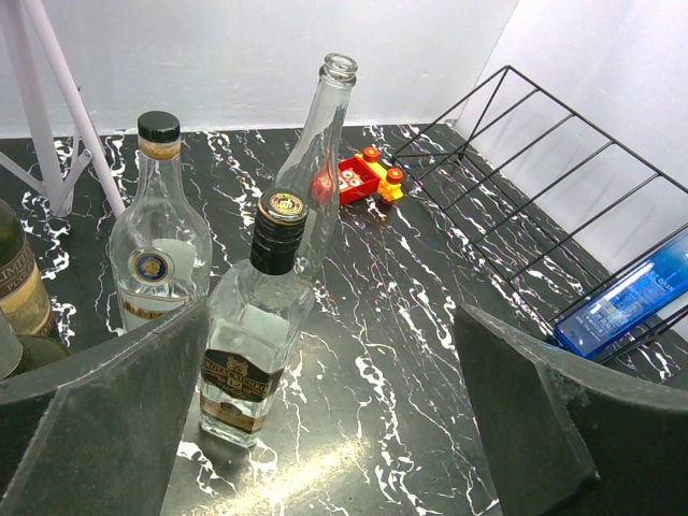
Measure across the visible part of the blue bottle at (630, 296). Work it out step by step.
True size ≈ 5.9 cm
Opposite edges: (618, 279), (646, 318)
Size in the image = √((646 - 618)² + (318 - 279)²) = 48 px
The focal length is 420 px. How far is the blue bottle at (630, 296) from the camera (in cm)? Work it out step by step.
Distance = focal length · true size / size in the image = 420 · 5.9 / 48 = 51.6 cm
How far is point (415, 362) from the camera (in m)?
0.528
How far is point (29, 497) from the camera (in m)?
0.067
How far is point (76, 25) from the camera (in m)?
0.565
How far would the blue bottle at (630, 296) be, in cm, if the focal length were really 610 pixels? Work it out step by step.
Distance = focal length · true size / size in the image = 610 · 5.9 / 48 = 75.0 cm
